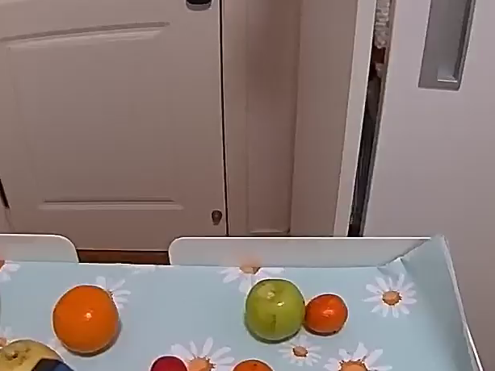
Query: How wide is the green apple at pixel x=275, y=303 where the fingers would close on it?
1: 2.0in
2: 3.7in
Result: 1
Query: What's the z-distance of the green apple at pixel x=275, y=303 from the camera?
1: 16.3in
2: 24.9in
Result: 1
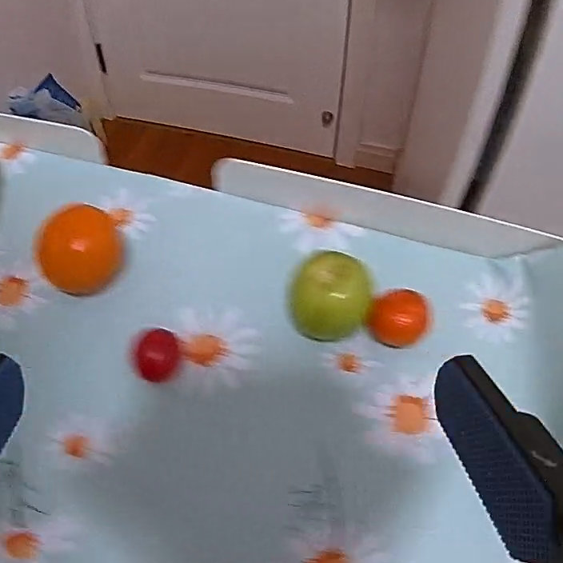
Query: What's the z-distance of the green apple at pixel x=333, y=288 from the camera?
1: 10.7in
2: 19.0in
3: 33.6in
4: 59.5in
Result: 1
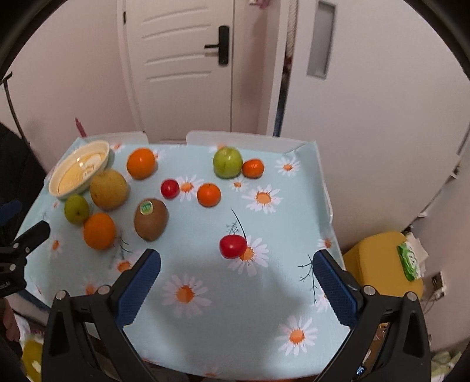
Query: What's the z-distance of the smooth red fruit at pixel x=232, y=246 from the camera?
1: 3.9in
2: 8.5in
3: 1.8in
Result: 2
